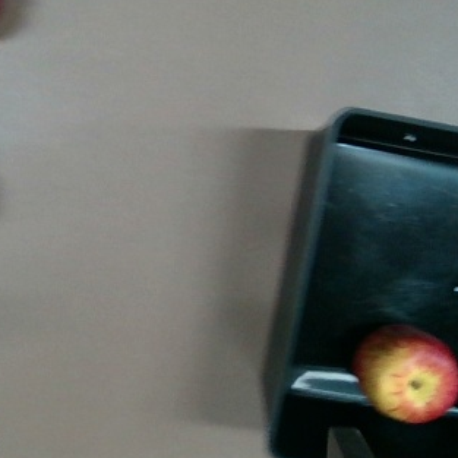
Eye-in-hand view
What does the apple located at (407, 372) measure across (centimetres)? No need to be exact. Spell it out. Eight centimetres
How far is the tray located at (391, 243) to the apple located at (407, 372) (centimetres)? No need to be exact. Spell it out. Eleven centimetres
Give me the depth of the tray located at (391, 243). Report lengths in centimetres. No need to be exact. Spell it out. Forty-seven centimetres
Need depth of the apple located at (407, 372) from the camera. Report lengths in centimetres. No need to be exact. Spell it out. Forty-two centimetres
